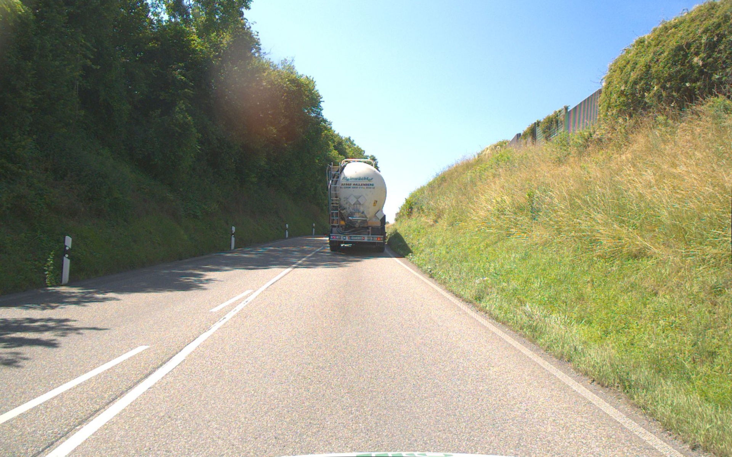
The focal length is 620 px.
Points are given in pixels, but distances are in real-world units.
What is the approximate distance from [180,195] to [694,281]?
23.7 metres

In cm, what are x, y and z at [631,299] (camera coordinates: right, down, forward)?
(384, 104, 909)

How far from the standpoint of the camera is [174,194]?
91.1 feet

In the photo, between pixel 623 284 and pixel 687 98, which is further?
pixel 687 98

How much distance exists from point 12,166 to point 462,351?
13550 millimetres

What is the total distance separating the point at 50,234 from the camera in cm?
1533

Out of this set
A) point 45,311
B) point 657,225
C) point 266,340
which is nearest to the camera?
point 266,340

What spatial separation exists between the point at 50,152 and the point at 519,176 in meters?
15.7

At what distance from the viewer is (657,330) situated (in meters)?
7.07

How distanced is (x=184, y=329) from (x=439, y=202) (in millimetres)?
23579

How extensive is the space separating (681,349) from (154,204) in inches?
828

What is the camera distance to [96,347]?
732 cm

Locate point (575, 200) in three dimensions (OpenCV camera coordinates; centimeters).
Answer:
(480, -55, 1449)

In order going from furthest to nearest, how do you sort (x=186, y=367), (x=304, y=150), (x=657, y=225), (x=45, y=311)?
1. (x=304, y=150)
2. (x=657, y=225)
3. (x=45, y=311)
4. (x=186, y=367)

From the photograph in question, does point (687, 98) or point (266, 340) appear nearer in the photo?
point (266, 340)

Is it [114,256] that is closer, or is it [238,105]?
[114,256]

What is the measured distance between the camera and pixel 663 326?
7777mm

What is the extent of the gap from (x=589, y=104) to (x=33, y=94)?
23.8m

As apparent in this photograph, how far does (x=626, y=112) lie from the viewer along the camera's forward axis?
21.1 meters

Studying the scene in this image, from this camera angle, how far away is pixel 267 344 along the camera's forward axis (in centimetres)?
779

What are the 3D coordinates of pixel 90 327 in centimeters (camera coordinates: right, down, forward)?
(-391, 137, 856)

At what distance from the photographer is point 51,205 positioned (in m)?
16.7

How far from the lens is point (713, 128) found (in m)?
14.7
